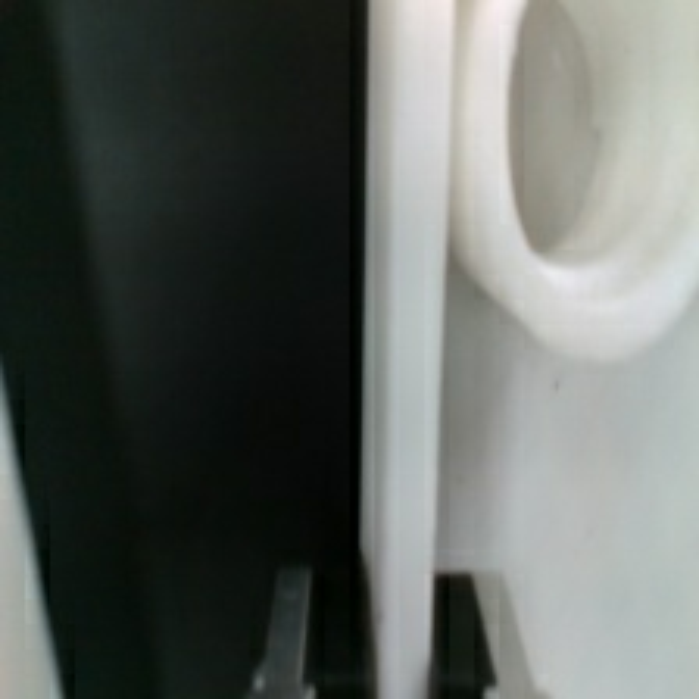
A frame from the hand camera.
Find the real distance, not the image one, between pixel 76,54 and pixel 219,204. Answer in a sentence.
As the crow flies, pixel 76,54 to pixel 219,204 is 27 millimeters.
Measure pixel 301,219 to pixel 213,347, straight line. Answer in a sentence.
The vector from pixel 301,219 to pixel 213,347 has a length of 21 millimeters.
How far back from the lens is pixel 301,219? Answer in a sentence.
As far as I can tell, pixel 301,219 is 91 millimeters from the camera.
